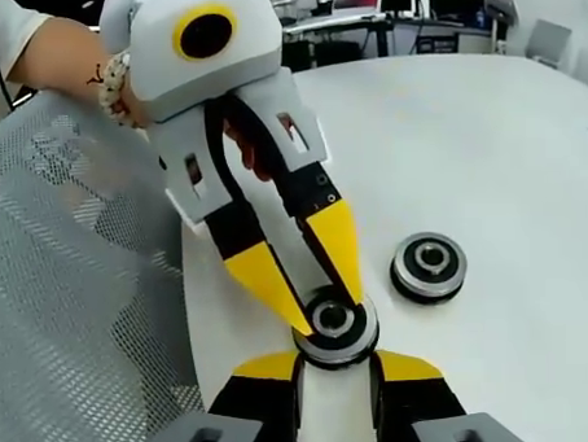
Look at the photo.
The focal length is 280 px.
1. What depth does the camera see the point at (277, 121) at, in cm? Number only.
13.2
2. What depth does the camera see the point at (343, 208) at, in cm? Number only.
12.3
3. What depth does the camera see the point at (358, 36) at, in cm? Number only.
212.2
4. What depth does the camera see the point at (298, 342) at, in cm? Number only.
11.9
5. What depth does the camera see the point at (426, 79) at, in cm? Number only.
40.7
6. What depth does the camera see the point at (345, 367) at, in cm? Number only.
11.6
7. Range to the point at (192, 134), in cm? Number only.
12.7
8. distance from the point at (298, 342) to the point at (345, 367), in cm? Number only.
2.6
